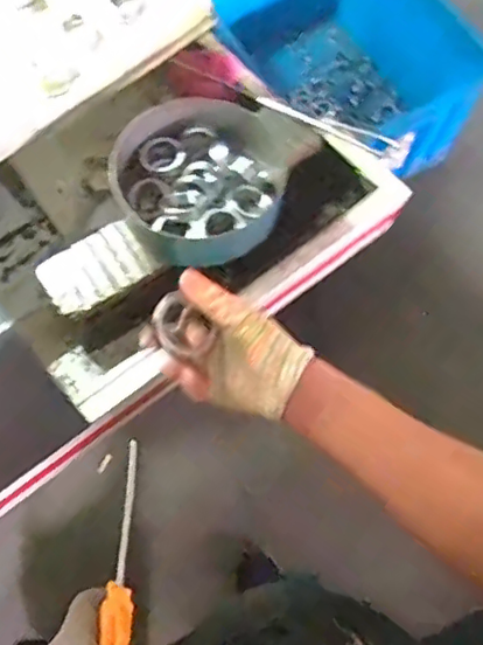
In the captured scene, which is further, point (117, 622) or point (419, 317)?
point (419, 317)

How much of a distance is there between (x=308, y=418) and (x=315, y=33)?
143.6 centimetres

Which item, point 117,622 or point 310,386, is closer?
point 117,622

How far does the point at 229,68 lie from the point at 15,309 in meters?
0.461

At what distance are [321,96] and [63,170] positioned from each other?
3.173 ft

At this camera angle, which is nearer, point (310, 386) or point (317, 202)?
point (310, 386)

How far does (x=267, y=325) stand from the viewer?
0.548 m

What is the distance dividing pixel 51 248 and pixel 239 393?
0.496 meters

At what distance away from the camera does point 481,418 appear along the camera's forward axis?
2.072m

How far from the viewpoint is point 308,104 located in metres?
1.715

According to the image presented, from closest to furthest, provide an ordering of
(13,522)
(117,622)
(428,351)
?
(117,622), (13,522), (428,351)

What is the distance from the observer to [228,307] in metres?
0.545

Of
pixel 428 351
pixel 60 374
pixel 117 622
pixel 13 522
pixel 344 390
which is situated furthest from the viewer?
pixel 428 351

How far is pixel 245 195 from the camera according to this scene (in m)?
0.796

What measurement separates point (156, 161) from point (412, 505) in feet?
1.608

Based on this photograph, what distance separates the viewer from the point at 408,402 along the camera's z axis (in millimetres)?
2093

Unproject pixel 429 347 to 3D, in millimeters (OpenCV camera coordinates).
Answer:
(524, 61, 1994)

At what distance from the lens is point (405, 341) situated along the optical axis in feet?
6.708

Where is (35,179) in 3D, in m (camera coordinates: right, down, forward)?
(-0.302, -0.209, 0.944)

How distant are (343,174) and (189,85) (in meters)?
0.257

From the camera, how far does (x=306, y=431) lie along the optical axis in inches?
21.57

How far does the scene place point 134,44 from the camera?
793mm

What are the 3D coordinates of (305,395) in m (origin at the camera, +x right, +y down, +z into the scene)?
(0.048, 0.055, 0.545)
